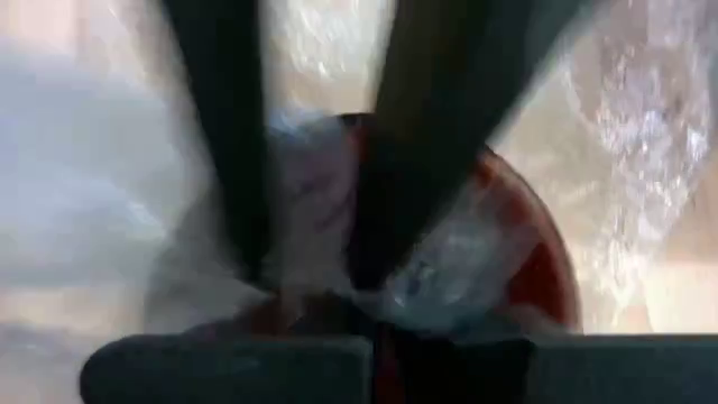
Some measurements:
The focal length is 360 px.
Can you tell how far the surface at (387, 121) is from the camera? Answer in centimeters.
roughly 6.1 centimeters
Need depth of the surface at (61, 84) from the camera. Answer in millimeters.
roughly 167 millimeters
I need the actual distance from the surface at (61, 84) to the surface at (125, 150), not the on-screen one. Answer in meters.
roughly 0.043 meters
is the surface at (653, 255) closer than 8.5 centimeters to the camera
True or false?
false
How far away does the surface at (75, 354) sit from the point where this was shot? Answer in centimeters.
roughly 15.4 centimeters
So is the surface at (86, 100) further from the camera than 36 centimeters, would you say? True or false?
false
